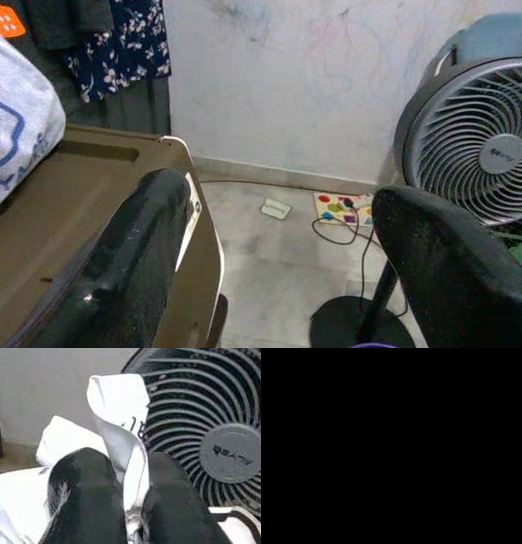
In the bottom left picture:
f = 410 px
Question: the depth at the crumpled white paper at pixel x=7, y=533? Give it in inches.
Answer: I'd say 4.0 inches.

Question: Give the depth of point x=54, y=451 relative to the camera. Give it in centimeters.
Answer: I'd say 10.9 centimeters.

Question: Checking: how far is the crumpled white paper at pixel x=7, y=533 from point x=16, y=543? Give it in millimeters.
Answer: approx 4 millimeters

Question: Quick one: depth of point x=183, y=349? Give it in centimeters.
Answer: 38.8 centimeters.

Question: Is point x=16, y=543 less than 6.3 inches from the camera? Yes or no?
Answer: yes

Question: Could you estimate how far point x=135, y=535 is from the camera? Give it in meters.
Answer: Around 0.079 meters.

